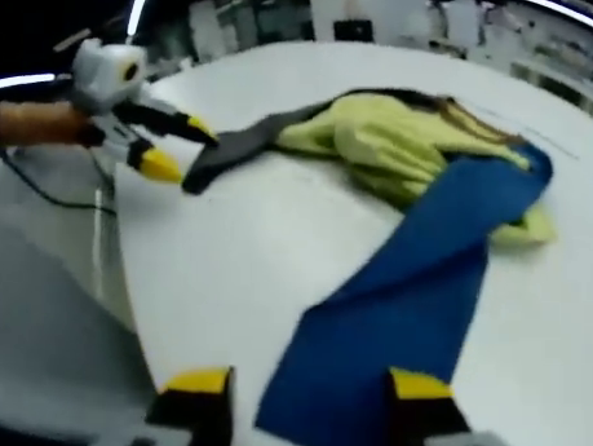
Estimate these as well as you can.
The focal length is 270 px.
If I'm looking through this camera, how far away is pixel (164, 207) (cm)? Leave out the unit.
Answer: 27
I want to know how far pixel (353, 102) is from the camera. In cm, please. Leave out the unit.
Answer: 30
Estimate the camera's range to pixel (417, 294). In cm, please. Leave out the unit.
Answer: 15
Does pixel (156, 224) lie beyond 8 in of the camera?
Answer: Yes.
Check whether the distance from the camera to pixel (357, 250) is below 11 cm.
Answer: No.
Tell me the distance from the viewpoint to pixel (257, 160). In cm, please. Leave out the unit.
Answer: 30
